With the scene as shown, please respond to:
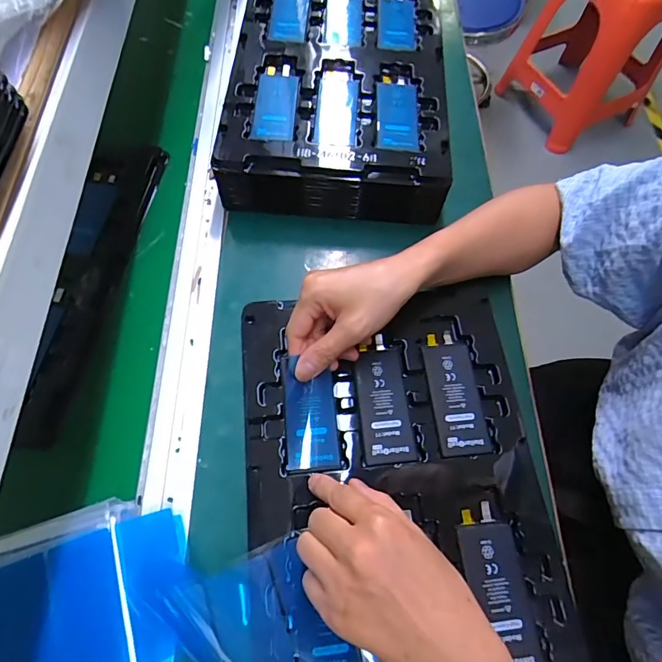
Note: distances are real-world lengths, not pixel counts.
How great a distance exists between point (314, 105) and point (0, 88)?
0.31m

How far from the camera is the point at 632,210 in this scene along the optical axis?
0.35 metres

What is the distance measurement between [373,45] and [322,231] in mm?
214

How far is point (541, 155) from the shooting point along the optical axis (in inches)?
56.40

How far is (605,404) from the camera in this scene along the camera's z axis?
405mm

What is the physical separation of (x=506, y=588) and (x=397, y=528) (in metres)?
0.13

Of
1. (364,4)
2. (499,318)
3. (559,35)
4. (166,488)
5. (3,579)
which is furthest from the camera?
(559,35)

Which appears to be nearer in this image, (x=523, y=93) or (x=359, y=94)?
(x=359, y=94)

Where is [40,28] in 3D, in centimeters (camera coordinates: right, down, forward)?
(-14.6, -15.2, 21.9)

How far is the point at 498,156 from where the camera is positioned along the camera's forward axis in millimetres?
1434

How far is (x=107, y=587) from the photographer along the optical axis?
0.30 metres

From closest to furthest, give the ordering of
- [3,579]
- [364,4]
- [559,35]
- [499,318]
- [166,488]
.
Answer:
[3,579], [166,488], [499,318], [364,4], [559,35]

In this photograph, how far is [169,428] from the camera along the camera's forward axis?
0.38 meters

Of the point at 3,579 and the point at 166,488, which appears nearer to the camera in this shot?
the point at 3,579

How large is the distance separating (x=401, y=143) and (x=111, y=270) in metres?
0.31

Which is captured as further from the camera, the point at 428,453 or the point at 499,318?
the point at 499,318

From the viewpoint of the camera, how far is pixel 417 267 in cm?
34.8

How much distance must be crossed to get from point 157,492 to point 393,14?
56.9 centimetres

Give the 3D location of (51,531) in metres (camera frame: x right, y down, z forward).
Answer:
(-0.198, 0.142, 0.310)

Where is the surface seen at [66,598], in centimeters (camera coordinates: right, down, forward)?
(-17.8, 17.9, 29.3)

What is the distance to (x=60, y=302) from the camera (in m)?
0.42

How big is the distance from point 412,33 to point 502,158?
1.07 m

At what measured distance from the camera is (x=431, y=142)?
0.43 m
